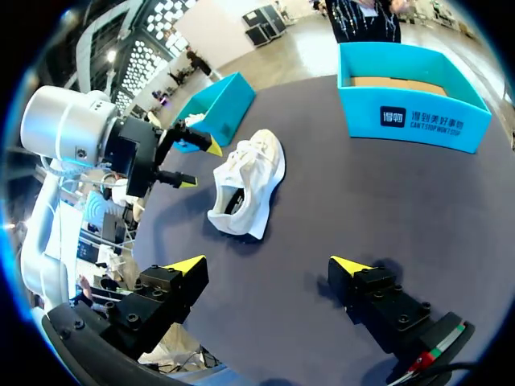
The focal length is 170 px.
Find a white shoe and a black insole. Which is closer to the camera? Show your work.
White shoe: at (247, 178), depth ~ 32.4 cm
Black insole: at (236, 200), depth ~ 38.5 cm
Comparison: 32.4 < 38.5
Answer: white shoe
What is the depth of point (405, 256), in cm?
21.0
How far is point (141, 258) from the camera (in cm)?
64.1
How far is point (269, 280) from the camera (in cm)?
32.0
